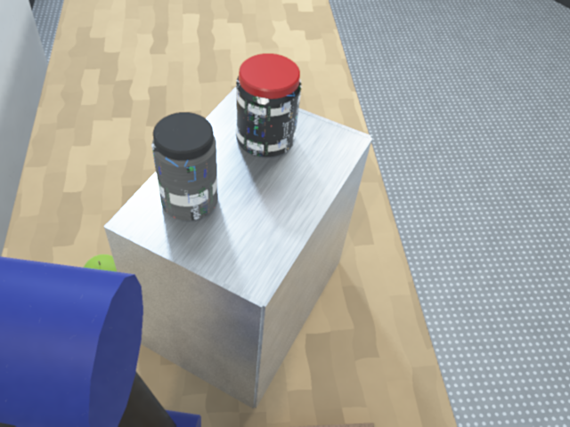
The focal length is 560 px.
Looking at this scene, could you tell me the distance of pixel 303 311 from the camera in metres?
0.92

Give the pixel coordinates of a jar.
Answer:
(185, 165)

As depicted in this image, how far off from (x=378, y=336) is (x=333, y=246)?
188mm

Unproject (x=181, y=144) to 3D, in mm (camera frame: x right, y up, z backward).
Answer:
(-115, 77, -619)

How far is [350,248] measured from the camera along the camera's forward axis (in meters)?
1.10

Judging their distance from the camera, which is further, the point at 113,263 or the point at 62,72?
the point at 62,72

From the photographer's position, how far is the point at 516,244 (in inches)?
89.48

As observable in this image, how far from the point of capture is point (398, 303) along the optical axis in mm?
1029

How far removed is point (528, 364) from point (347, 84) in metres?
1.19

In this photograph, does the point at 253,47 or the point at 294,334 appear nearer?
the point at 294,334

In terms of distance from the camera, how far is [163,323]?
2.693 ft

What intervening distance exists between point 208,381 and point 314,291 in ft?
0.74

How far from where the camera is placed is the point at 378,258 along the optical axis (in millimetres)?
1089

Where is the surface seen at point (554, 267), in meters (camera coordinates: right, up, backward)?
(1.025, -0.206, -2.215)

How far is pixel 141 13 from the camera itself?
1561mm

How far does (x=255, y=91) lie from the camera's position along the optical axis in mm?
700

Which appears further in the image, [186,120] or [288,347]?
[288,347]

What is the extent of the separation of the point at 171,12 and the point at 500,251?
1.52 meters
